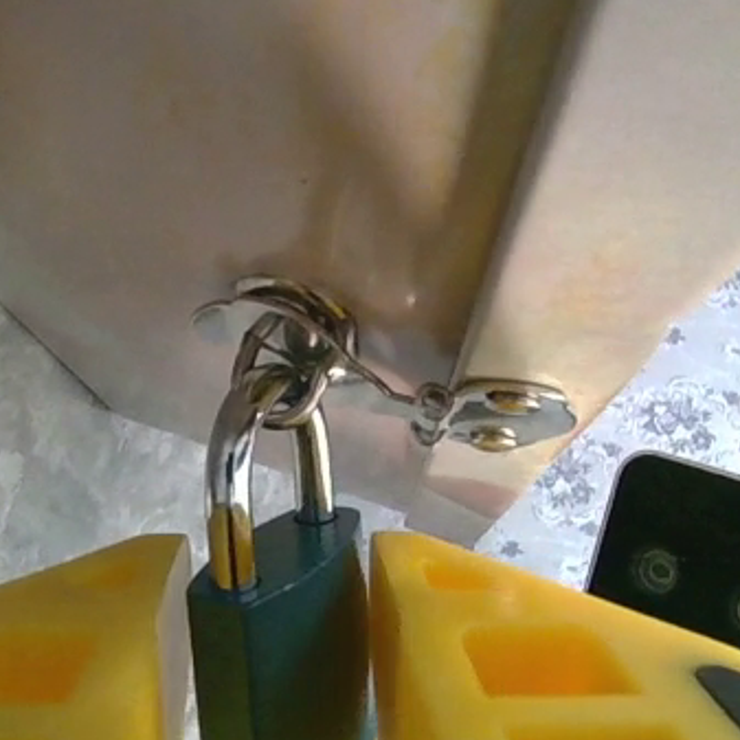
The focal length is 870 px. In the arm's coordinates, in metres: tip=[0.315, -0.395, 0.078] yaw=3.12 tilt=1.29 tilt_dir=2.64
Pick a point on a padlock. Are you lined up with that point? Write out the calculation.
Padlock: at (277, 675)
Where the gripper would land if lowered vertically: (277, 580)
Error right in the picture ≈ -0.010 m
Error up in the picture ≈ 0.007 m (measured parallel to the ground, though from here the point appears below the landing spot)
Picture right, in the arm's axes = (cos(yaw), sin(yaw)) = (cos(3.12), sin(3.12)) = (-1.000, 0.022)
Picture up, in the arm's axes = (-sin(yaw), cos(yaw)) = (-0.022, -1.000)
Move = error right * picture right + error up * picture up = -0.010 * (-1.000, 0.022) + 0.007 * (-0.022, -1.000) = (0.010, -0.007) m
New position = tip + move = (0.315, -0.395) + (0.010, -0.007) = (0.325, -0.402) m
Length of the move = sqrt(0.010^2 + (-0.007)^2) = 0.012 m
Lined up (within 0.02 m)? 0.012 < 0.02, so yes
